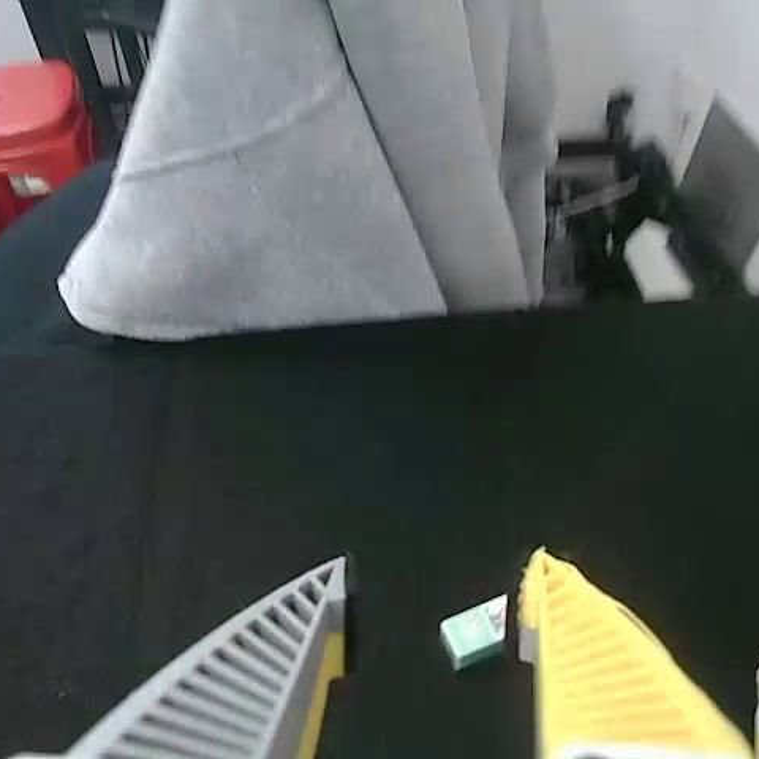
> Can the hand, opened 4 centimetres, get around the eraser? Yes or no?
Yes.
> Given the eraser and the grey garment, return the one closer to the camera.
eraser
